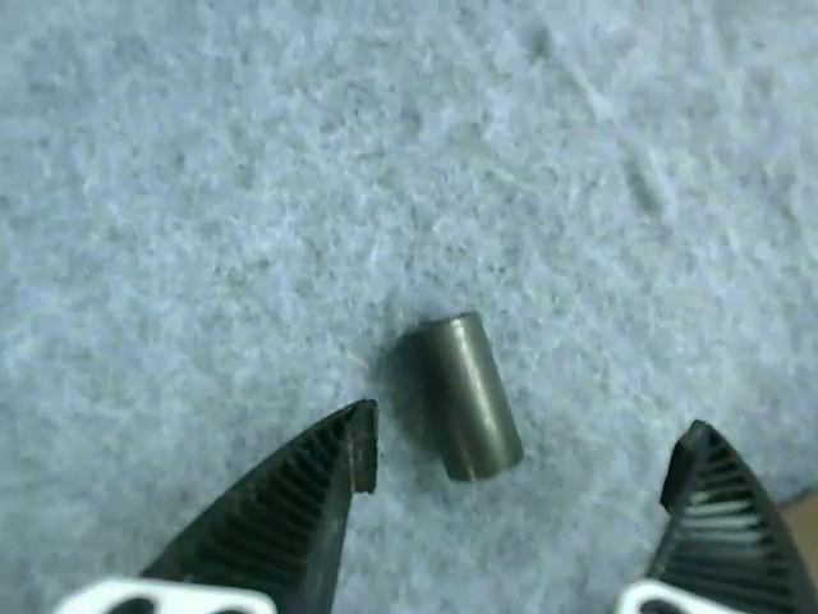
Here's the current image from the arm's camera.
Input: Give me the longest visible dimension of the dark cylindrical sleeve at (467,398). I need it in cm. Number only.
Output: 3.4
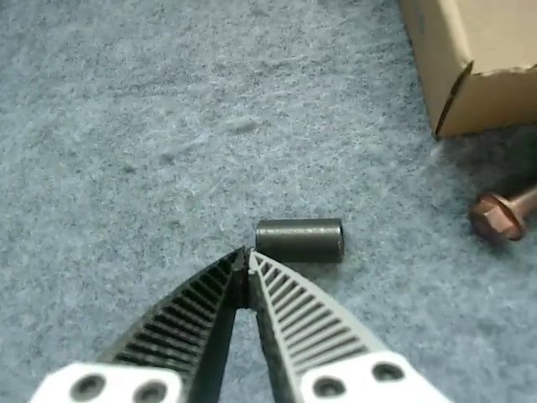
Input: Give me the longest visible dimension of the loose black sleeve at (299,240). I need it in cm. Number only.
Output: 3.5
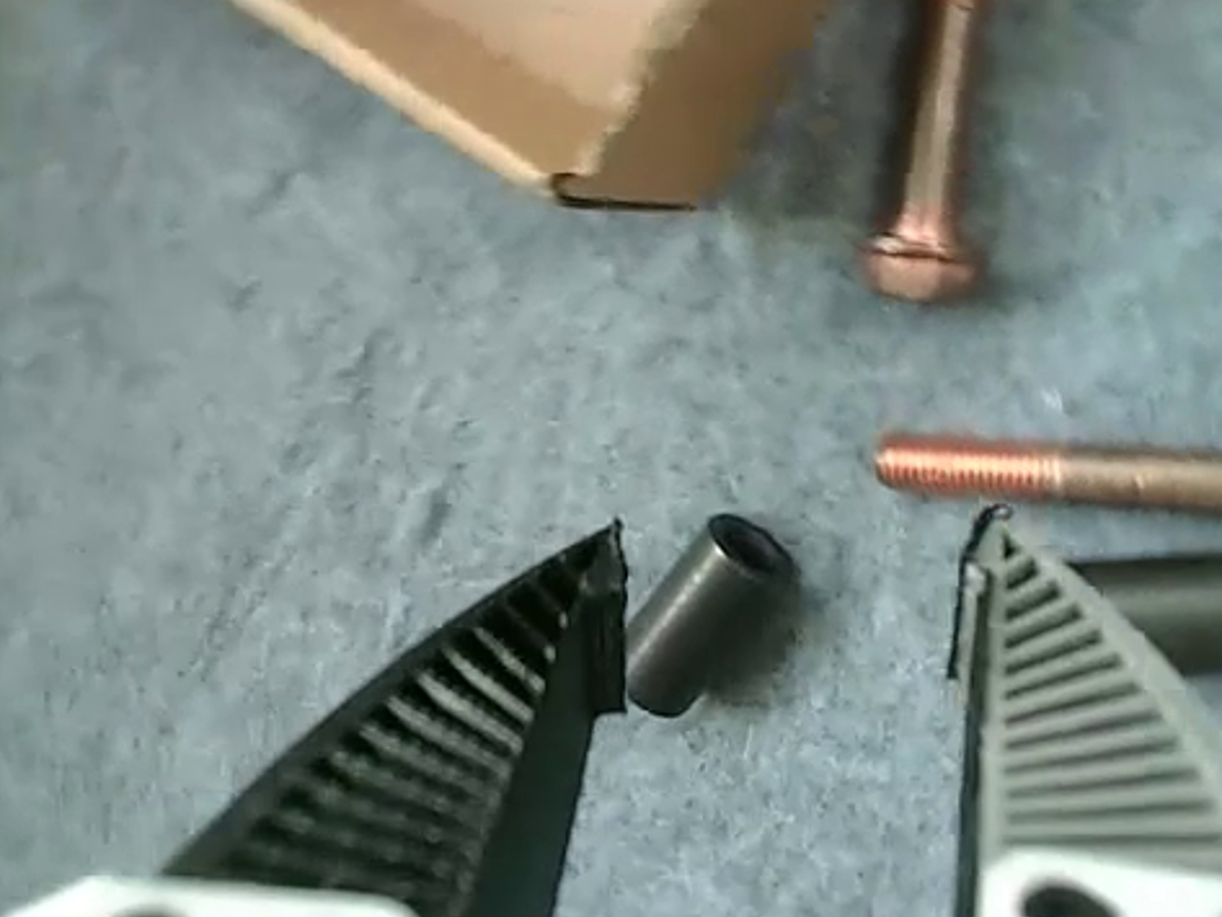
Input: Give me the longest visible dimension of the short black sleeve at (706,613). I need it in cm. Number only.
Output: 3.8
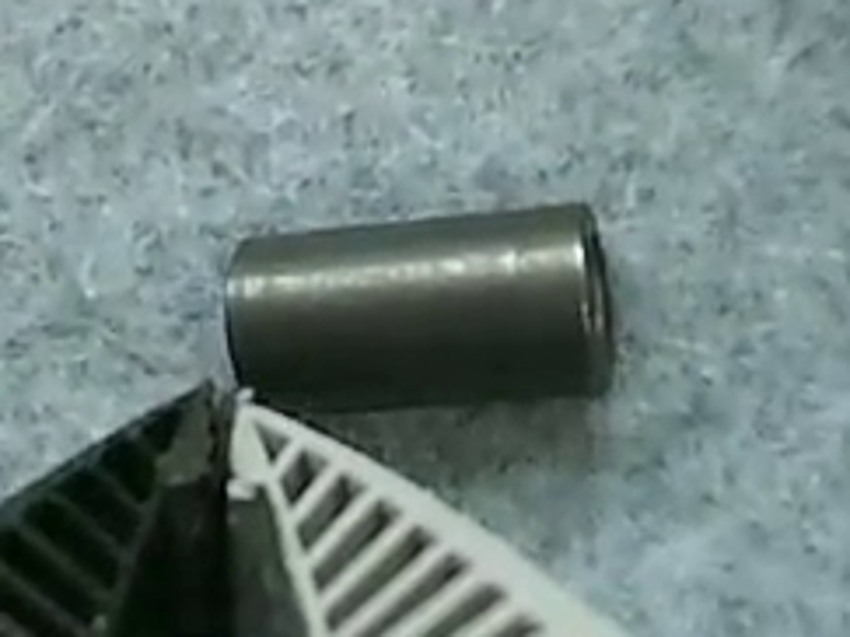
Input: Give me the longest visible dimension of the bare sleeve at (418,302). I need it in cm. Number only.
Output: 3.5
